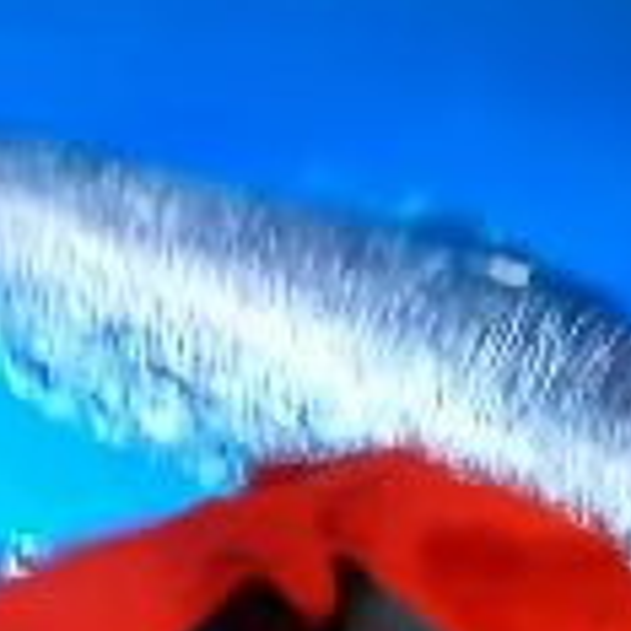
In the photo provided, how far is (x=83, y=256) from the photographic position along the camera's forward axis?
1.543 feet

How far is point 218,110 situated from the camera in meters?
0.52

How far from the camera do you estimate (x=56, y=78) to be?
0.51 m

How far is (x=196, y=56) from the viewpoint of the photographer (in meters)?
0.52

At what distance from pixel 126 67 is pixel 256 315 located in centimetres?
12.0

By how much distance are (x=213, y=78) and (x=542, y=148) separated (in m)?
0.14

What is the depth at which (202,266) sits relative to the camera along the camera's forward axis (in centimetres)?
48.3

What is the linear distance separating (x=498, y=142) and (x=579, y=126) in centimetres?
4.1

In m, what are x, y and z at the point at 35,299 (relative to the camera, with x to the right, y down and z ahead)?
(-0.100, -0.006, 0.458)

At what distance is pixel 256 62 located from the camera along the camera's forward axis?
52.8cm

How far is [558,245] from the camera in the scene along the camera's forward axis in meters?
0.53

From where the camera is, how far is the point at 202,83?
1.721ft

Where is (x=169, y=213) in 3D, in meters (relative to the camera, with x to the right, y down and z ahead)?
(-0.055, -0.039, 0.488)

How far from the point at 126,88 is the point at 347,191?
9.8 centimetres

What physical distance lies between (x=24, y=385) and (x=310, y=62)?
18.5 cm

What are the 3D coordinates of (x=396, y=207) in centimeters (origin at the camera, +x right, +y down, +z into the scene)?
(3.2, -4.3, 51.7)

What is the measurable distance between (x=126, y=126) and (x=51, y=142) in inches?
1.35

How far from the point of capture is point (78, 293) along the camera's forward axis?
0.46 meters
